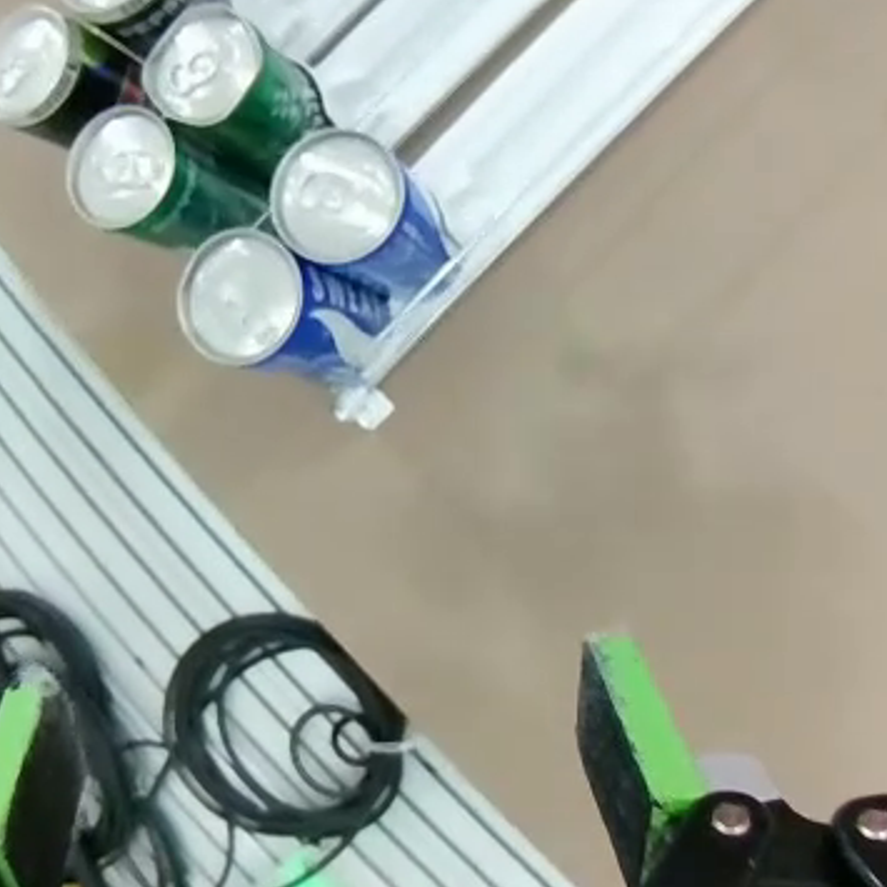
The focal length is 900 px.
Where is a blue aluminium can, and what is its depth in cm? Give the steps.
Pixel: (348, 206)
Endpoints: (314, 261), (406, 169)
Size in the image = √((406 − 314)² + (261 − 169)²) = 130 px
Real size ≈ 4.7 cm
Distance = focal length × real size ÷ size in the image = 900 × 4.7 ÷ 130 = 32.5 cm
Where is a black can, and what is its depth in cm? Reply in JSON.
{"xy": [48, 73], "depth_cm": 34.5}
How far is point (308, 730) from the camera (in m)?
0.626
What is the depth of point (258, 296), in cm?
33.0
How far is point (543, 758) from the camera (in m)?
0.452
